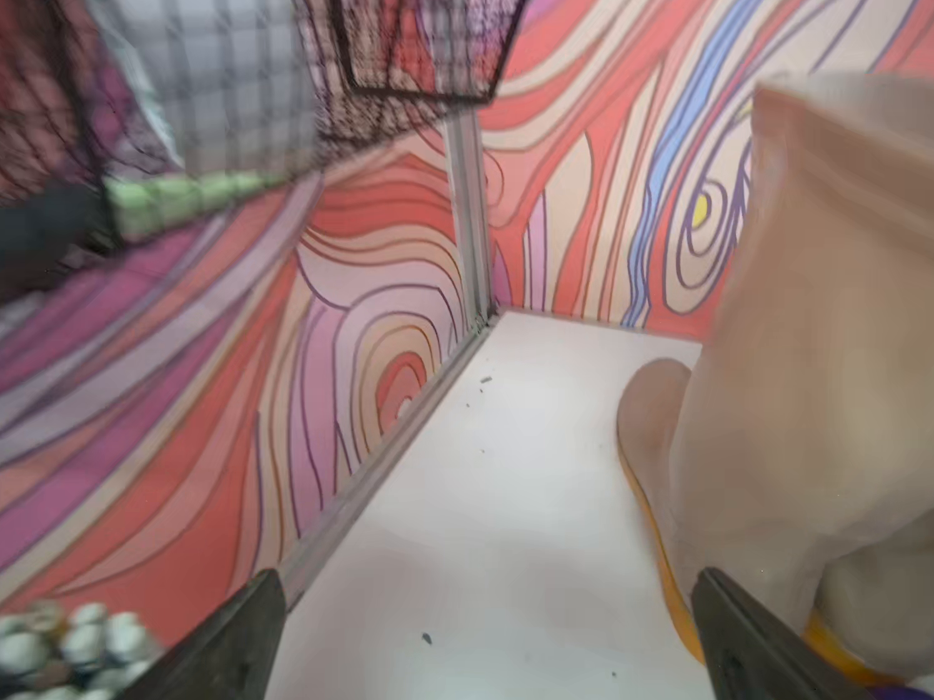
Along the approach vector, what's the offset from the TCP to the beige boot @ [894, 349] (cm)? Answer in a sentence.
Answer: In the gripper's forward direction, the gap from the tips to the beige boot @ [894, 349] measures 3.0cm.
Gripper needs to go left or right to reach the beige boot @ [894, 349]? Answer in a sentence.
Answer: Horizontally, the beige boot @ [894, 349] is offset from the gripper to the right.
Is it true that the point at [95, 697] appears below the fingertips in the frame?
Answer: Yes.
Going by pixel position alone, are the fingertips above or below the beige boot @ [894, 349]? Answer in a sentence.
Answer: In the image, the fingertips are below the beige boot @ [894, 349].
